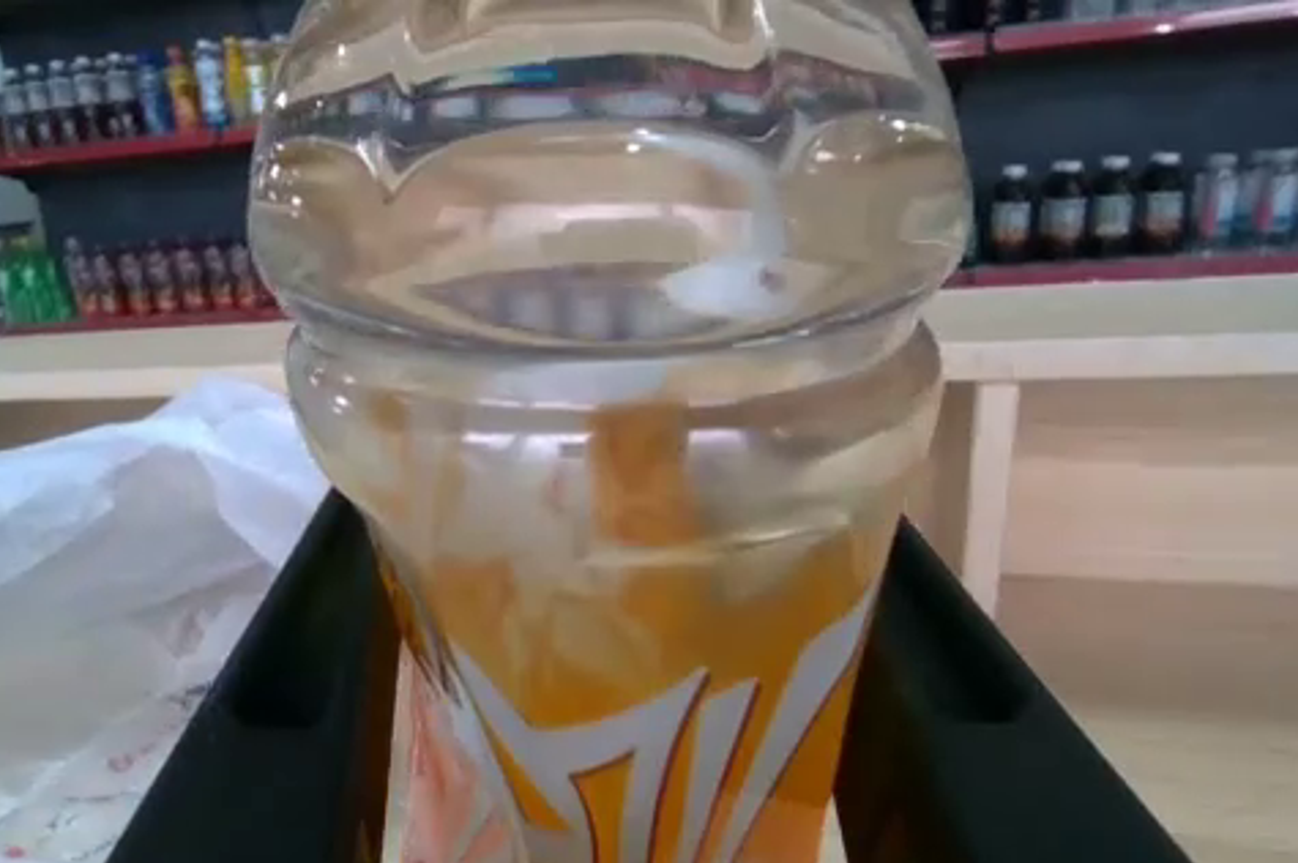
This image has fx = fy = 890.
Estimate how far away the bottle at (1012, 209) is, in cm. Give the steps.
Actual span ≈ 18.4 cm
Endpoints: (1012, 165), (1012, 260)
Span in pixels = 260 − 165 = 95 px
Depth = focal length × actual span ÷ span in pixels = 890 × 18.4 ÷ 95 = 172.4 cm
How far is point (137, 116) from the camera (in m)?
1.904
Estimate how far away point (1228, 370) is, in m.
0.400
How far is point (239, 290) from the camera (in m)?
2.015
